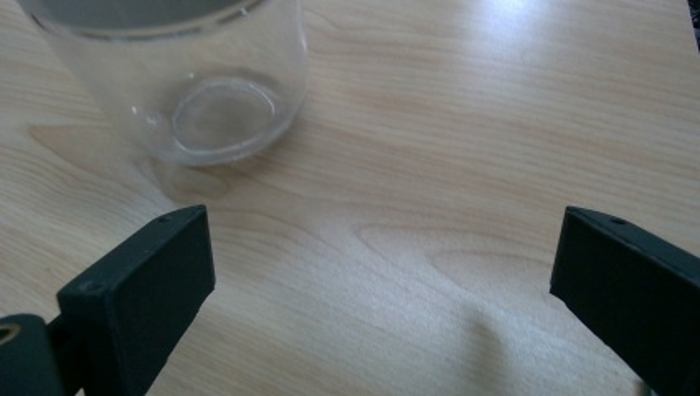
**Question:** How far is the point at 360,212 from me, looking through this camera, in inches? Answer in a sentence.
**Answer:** The point at 360,212 lies at roughly 5 in from the camera.

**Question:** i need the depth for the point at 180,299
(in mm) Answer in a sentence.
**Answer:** Measured from the camera, the point at 180,299 is 75 mm away.

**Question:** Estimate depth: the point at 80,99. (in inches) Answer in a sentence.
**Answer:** The point at 80,99 lies at roughly 7 in from the camera.

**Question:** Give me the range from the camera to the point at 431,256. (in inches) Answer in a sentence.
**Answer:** The camera is separated from the point at 431,256 by 5 in.

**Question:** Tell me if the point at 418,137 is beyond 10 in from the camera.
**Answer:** no

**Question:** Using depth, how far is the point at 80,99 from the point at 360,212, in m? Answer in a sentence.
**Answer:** Measured in 3D, the distance from the point at 80,99 to the point at 360,212 is 0.15 m.

